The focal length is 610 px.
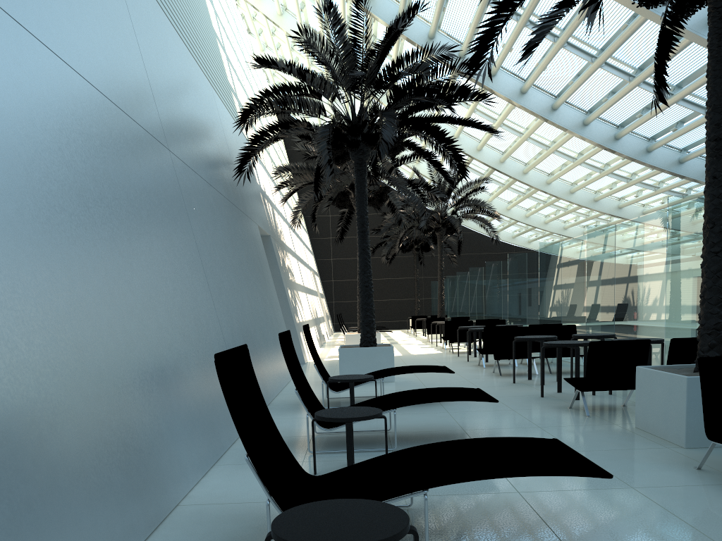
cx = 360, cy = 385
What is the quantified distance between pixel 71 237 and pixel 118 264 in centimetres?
68

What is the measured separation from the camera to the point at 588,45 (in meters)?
13.8

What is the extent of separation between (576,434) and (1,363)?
520cm

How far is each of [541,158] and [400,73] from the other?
12.5 m

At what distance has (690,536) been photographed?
349 cm

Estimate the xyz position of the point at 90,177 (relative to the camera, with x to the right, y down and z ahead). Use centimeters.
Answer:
(-193, -148, 438)

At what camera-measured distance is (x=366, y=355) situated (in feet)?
36.3

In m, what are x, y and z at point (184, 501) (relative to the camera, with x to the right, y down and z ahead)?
(-1.29, 0.85, 4.48)

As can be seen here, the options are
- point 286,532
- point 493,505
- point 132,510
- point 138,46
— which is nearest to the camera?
point 286,532

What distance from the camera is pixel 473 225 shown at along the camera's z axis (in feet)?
115

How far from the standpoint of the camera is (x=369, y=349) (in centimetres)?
1106

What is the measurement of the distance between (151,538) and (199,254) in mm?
4186

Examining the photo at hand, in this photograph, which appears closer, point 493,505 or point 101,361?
point 101,361

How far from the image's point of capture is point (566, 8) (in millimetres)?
7077

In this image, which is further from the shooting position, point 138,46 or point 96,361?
point 138,46

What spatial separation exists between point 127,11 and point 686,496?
23.8 ft

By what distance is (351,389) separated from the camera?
24.0 feet

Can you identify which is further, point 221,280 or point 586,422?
point 221,280

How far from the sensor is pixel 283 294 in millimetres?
15275

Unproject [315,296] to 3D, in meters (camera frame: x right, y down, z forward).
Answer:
(-1.98, -3.87, 26.82)

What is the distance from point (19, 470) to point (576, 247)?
12132 mm

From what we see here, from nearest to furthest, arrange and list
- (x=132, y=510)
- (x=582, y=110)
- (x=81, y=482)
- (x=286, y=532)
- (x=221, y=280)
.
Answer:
1. (x=286, y=532)
2. (x=81, y=482)
3. (x=132, y=510)
4. (x=221, y=280)
5. (x=582, y=110)

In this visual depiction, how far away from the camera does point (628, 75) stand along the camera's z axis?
13861 millimetres
